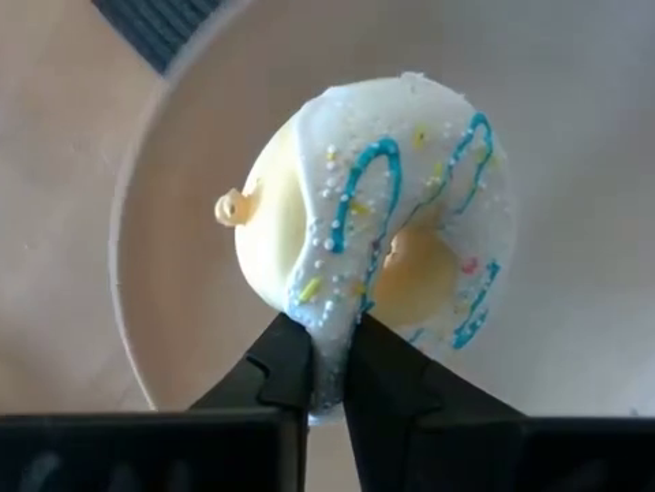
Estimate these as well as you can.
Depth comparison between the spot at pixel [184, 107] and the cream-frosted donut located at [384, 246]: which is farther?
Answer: spot at pixel [184, 107]
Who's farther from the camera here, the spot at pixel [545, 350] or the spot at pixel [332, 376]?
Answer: spot at pixel [545, 350]
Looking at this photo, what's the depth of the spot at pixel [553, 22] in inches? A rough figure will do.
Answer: 6
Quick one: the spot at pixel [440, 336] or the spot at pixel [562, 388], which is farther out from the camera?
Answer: spot at pixel [562, 388]
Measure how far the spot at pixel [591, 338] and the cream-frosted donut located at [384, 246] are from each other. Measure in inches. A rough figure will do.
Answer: 5
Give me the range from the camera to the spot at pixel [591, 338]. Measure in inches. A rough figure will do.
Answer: 7
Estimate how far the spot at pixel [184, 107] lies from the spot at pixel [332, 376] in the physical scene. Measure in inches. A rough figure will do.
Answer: 4
